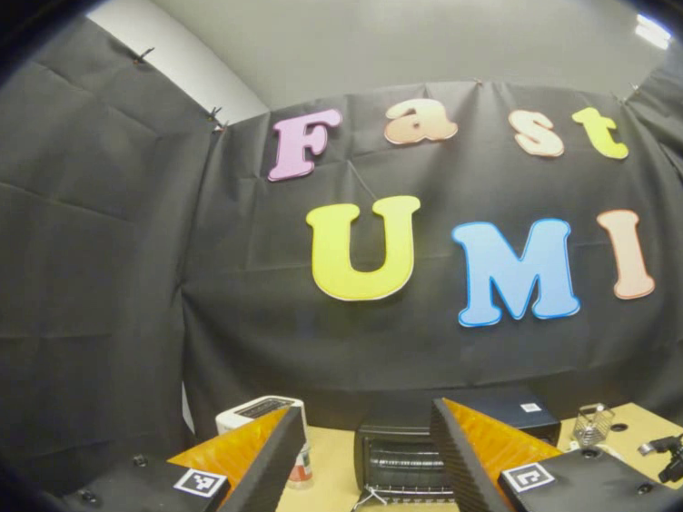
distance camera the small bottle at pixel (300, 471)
roughly 40.9 centimeters

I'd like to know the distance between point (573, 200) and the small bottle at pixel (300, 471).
roughly 110.9 centimeters

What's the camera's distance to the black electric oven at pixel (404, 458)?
roughly 38.7 centimeters

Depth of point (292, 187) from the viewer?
roughly 101.8 centimeters

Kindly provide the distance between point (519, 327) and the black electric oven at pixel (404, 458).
roughly 49.4 centimeters

